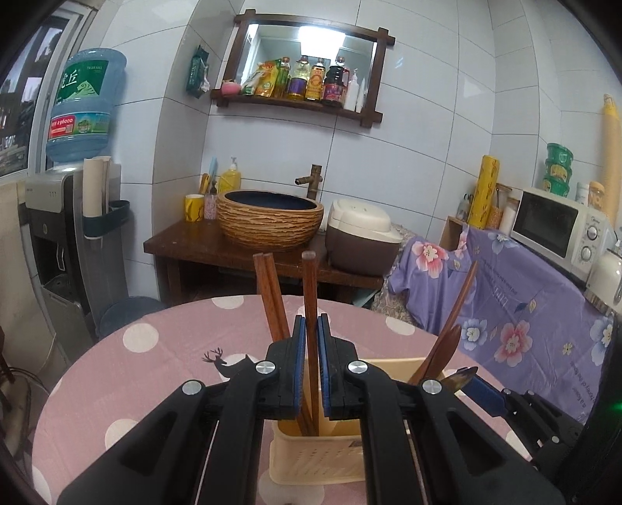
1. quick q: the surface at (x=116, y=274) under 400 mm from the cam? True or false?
False
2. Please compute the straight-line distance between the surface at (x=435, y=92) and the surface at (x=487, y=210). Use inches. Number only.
25.8
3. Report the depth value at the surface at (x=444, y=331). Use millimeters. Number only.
176
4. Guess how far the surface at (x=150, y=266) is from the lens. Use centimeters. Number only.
75.0
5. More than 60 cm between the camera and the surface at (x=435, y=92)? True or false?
True
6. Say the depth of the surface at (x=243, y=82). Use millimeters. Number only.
849
